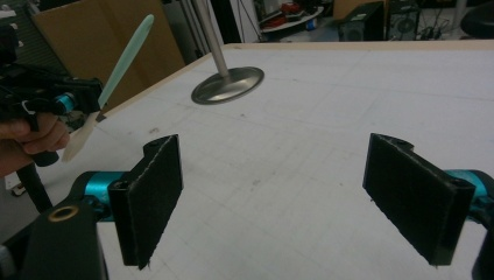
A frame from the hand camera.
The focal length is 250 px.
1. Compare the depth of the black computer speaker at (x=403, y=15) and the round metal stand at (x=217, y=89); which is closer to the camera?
The round metal stand
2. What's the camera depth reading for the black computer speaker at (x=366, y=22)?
1.550 m
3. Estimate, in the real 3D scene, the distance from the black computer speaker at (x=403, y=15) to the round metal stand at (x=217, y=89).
1.520 m
